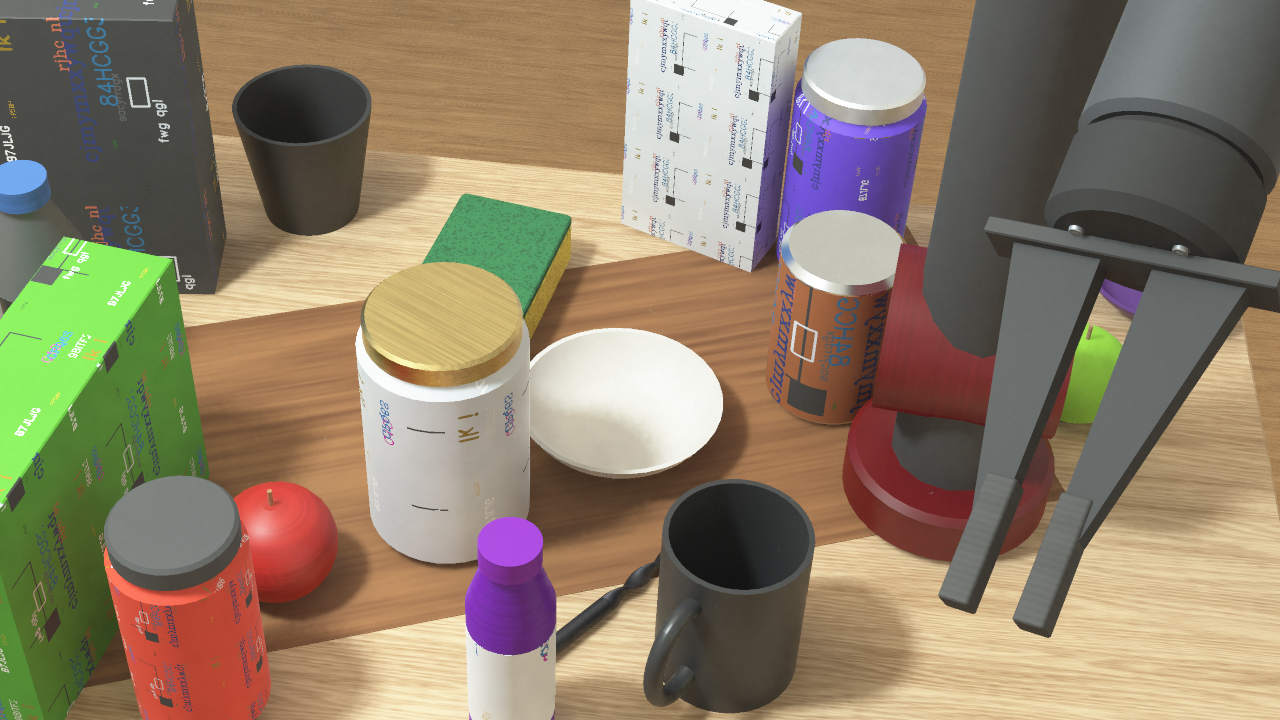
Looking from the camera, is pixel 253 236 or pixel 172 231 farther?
pixel 253 236

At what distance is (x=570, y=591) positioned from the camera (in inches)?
40.00

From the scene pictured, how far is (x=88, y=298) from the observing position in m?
0.930

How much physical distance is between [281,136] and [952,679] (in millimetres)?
568

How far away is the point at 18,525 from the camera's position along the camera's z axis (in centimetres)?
85.0

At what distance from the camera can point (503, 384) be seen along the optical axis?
0.945m

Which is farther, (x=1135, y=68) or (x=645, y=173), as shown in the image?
(x=645, y=173)

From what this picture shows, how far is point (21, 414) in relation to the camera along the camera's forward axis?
0.871m

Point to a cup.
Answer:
(311, 171)

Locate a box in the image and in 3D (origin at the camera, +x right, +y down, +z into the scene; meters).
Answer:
[708, 123], at (0.042, -0.145, 1.153)

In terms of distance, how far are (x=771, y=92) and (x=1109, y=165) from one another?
55.6 centimetres

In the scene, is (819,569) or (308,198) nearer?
(819,569)

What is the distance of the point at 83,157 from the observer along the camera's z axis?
1.101m

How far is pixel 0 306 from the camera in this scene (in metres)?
1.030

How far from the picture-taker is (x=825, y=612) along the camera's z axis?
1.013 m

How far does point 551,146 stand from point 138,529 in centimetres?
189.4

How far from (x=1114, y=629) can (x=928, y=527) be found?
0.113m

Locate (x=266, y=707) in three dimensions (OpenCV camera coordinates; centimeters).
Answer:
(-19.0, 17.6, 95.4)

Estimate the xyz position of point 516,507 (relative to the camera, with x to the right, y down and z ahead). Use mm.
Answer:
(-67, 80, 1020)
